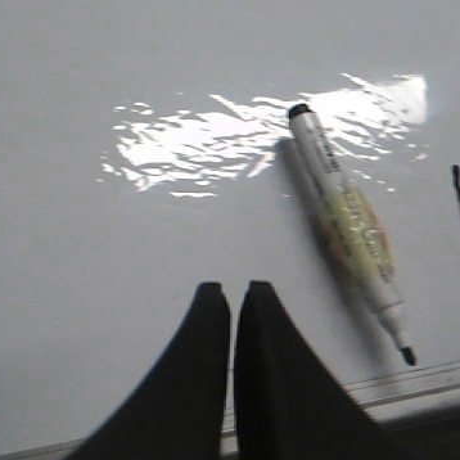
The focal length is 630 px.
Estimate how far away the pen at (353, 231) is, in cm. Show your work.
Real size ≈ 13.2 cm
Endpoints: (295, 105), (415, 363)
Size in pixels = √((415 - 295)² + (363 - 105)²) = 285 px
Depth = focal length · real size / size in pixels = 630 · 13.2 / 285 = 29.2 cm
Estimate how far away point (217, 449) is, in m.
0.069
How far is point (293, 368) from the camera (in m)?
0.084
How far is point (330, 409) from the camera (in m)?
0.075
